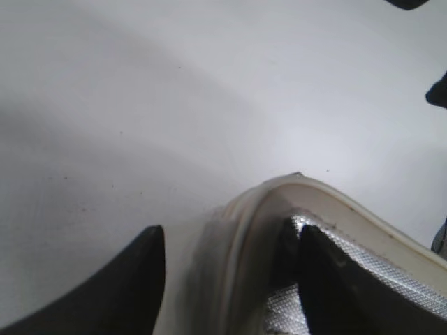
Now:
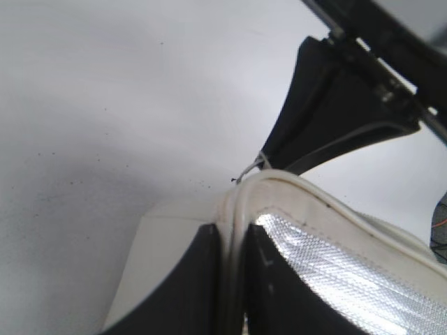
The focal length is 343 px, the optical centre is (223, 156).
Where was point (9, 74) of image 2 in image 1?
[27, 96]
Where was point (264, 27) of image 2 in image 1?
[277, 60]
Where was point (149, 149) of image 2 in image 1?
[167, 177]
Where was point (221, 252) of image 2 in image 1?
on the gripper
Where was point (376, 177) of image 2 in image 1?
[378, 211]
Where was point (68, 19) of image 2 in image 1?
[89, 43]
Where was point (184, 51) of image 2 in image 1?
[202, 80]
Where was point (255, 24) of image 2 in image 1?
[269, 57]
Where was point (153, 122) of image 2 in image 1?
[170, 150]
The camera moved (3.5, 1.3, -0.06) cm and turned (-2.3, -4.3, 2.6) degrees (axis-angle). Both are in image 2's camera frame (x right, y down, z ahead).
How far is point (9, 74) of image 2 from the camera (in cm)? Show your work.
Same point in image 1: (27, 96)
Lens distortion: small
With the camera's turn undone = (27, 96) rotated by (2.3, 4.3, -2.6) degrees = (56, 92)
Disparity in x = 56 - 9 = 47 px
Pixels from centre = 56 - 223 = -167 px
Depth = (focal length · move right - pixels from centre · move ahead) / disparity = (343 · 3.5 - (-167) · (-0.06)) / 47 = (1200.5 - 10.02) / 47 = 1190.48 / 47 = 25.3 cm
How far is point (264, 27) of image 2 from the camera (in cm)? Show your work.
Same point in image 1: (277, 60)
Lens distortion: small
With the camera's turn undone = (277, 60) rotated by (2.3, 4.3, -2.6) degrees = (300, 40)
Disparity in x = 300 - 264 = 36 px
Pixels from centre = 300 - 223 = 77 px
Depth = (focal length · move right - pixels from centre · move ahead) / disparity = (343 · 3.5 - 77 · (-0.06)) / 36 = (1200.5 - (-4.62)) / 36 = 1205.12 / 36 = 33.5 cm
